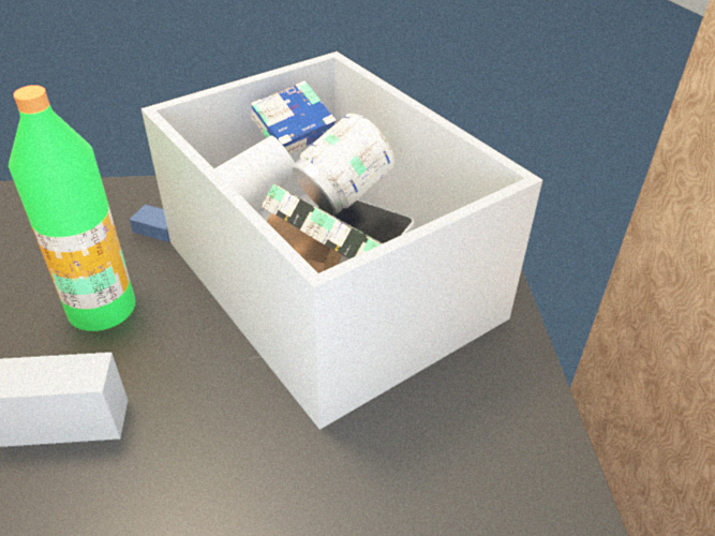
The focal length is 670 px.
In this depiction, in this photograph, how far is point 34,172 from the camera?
0.71 meters

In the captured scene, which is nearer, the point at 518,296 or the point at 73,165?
the point at 73,165

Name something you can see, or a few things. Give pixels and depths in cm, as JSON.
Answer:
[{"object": "box", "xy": [293, 117], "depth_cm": 89.7}, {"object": "block", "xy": [150, 223], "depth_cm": 99.1}, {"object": "bottle", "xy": [70, 214], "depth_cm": 74.5}]

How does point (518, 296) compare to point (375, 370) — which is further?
point (518, 296)

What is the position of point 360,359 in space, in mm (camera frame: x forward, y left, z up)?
(727, -3, -99)

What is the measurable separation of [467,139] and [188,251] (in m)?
0.41

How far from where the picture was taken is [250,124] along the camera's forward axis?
0.95m

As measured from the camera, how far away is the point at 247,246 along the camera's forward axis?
72.0 cm

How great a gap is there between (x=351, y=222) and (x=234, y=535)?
422 millimetres

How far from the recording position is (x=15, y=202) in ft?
3.50

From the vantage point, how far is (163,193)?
3.025 ft

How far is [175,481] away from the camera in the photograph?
27.81 inches

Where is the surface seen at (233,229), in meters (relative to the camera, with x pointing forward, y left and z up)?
(0.737, 0.136, 0.042)

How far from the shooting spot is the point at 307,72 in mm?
956

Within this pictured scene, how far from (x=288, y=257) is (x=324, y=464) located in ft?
0.78

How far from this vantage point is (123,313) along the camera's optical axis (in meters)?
0.87

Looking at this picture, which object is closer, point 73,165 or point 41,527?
point 41,527

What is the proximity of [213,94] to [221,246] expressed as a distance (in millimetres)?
223
